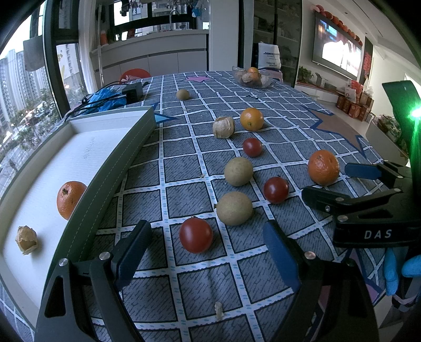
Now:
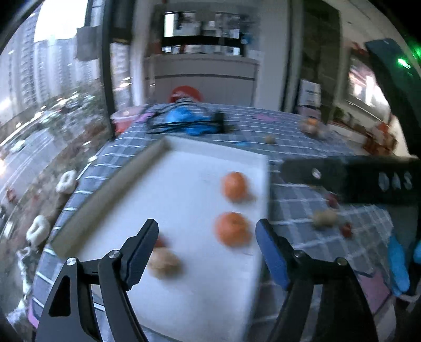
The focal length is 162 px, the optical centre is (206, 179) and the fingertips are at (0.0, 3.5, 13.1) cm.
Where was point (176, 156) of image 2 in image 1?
[78, 138]
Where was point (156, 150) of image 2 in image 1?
[61, 137]
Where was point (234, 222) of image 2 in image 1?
[64, 193]
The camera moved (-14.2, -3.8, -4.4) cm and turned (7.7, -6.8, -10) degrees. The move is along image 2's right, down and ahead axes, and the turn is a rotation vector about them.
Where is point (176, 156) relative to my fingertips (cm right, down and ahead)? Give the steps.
In image 1: (78, 138)
Lens distortion: too large to triangulate
Depth: about 30.7 cm
Right of the camera = (x - centre x) * depth / focal length = (176 - 206) * 30.7 / 162 = -5.7 cm
Down from the camera = (y - centre y) * depth / focal length = (156 - 179) * 30.7 / 162 = -4.4 cm
Offset = (right, down, depth) - fingertips = (-5.7, -4.4, 30.7) - (0.0, 3.5, 13.1) = (-5.7, -7.9, 17.6) cm
Is that point where the fingertips would close? no
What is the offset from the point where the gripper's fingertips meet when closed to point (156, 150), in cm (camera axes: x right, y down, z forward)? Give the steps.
In image 1: (61, 137)
Lens distortion: too large to triangulate
Depth: about 30.0 cm
Right of the camera: about -9.8 cm
Down from the camera: about -5.6 cm
Offset = (right, down, depth) - fingertips = (-9.8, -5.6, 30.0) - (0.0, 3.5, 13.1) = (-9.8, -9.1, 16.9) cm
Is that point where the fingertips would close? no
